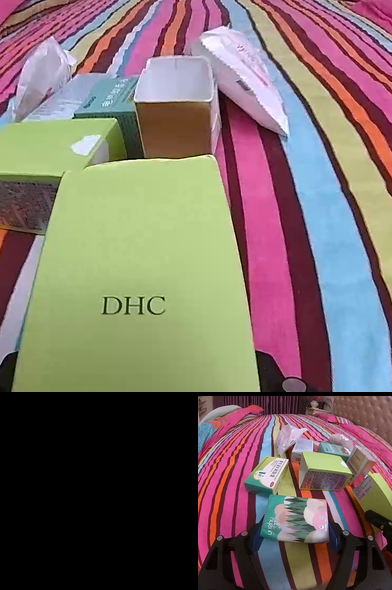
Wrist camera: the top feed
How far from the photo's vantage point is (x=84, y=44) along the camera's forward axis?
1.471 feet

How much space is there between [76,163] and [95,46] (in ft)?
1.182

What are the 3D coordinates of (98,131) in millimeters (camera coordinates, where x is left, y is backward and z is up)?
(51, -168, 35)

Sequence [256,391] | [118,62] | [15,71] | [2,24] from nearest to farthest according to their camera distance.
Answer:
[256,391]
[118,62]
[15,71]
[2,24]

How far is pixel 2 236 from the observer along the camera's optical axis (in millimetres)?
177

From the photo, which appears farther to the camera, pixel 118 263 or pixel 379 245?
pixel 379 245

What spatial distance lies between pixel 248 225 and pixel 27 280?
0.402ft

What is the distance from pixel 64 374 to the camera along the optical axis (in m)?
0.061

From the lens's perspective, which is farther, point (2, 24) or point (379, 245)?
point (2, 24)

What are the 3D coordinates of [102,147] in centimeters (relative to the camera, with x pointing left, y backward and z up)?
(4.7, -16.3, 2.6)

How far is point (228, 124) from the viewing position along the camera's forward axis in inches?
9.70

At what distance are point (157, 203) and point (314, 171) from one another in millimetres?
141

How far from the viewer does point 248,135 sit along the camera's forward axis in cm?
23.6

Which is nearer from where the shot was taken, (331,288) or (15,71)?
(331,288)

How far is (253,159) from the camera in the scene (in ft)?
0.705

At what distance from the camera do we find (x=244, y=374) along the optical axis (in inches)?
2.66

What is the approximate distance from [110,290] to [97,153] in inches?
3.79

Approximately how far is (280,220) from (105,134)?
4.15 inches

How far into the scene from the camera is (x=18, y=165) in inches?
5.99

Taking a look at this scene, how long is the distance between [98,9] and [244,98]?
690mm

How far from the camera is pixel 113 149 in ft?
0.572

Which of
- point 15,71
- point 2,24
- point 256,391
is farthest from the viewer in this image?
point 2,24

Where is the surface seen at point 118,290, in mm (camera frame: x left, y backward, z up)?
(19, -78, -24)
